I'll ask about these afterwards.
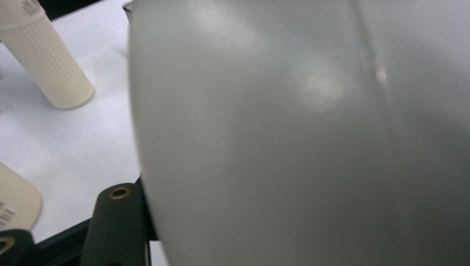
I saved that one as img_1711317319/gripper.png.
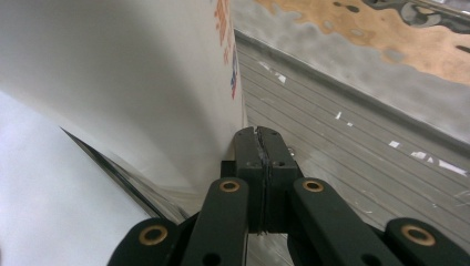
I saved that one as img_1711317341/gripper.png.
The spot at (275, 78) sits 196 millimetres from the camera.
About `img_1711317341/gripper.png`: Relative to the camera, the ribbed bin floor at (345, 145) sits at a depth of 165 millimetres.
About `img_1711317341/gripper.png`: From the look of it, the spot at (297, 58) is 201 millimetres from the camera.
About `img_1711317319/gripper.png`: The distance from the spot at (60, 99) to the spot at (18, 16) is 102 millimetres.
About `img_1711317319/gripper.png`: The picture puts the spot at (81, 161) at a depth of 267 millimetres.
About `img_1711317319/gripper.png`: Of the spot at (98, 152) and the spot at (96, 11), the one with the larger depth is the spot at (96, 11).
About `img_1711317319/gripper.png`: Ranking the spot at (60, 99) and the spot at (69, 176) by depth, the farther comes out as the spot at (60, 99).
